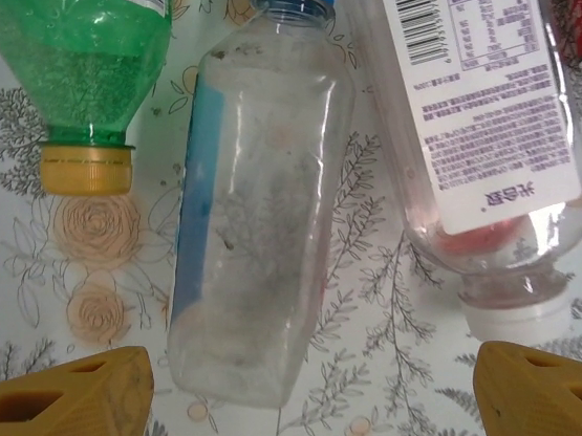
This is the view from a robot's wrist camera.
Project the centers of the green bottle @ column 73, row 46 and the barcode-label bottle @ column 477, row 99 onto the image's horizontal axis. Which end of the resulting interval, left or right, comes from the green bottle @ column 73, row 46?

left

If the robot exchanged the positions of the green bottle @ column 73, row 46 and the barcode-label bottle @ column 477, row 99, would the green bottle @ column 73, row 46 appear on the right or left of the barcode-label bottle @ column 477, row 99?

right

